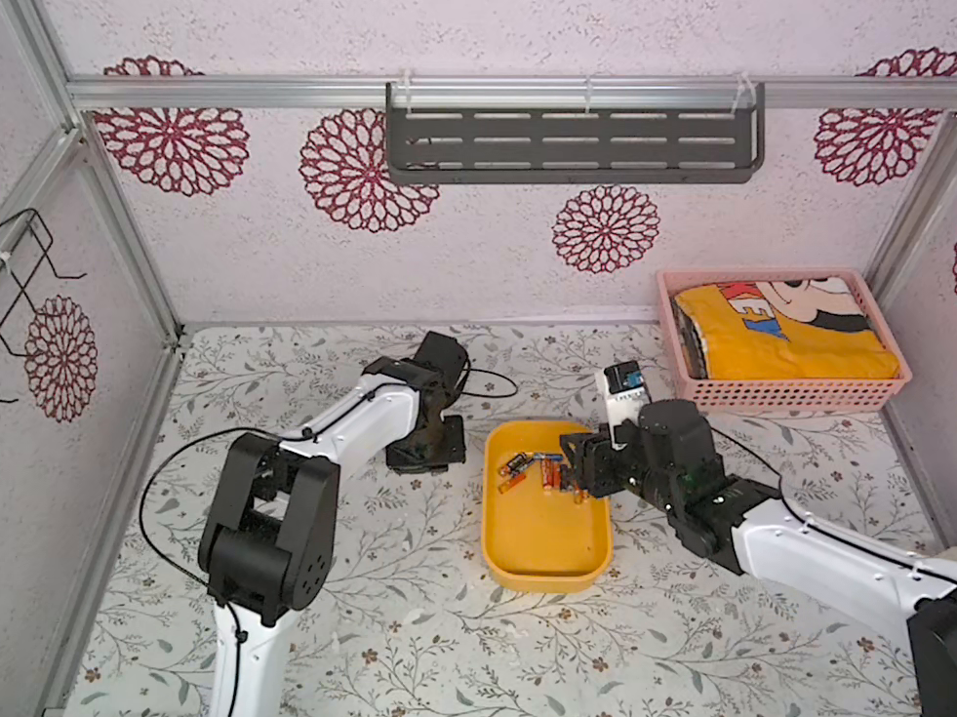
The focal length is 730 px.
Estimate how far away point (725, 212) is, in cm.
113.7
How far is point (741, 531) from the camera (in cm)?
62.4
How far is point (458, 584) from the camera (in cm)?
94.6
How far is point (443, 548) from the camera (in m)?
0.976
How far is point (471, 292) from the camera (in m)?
1.239
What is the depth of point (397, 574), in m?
0.954
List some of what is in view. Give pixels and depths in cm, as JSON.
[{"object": "yellow cartoon towel", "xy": [821, 328], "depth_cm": 114.2}, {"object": "pink perforated plastic basket", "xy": [738, 339], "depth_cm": 109.1}]
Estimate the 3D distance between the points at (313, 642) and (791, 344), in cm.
80.6
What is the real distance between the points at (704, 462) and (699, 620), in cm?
31.9
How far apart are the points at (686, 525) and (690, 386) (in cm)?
43.8
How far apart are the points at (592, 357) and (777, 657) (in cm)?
53.0
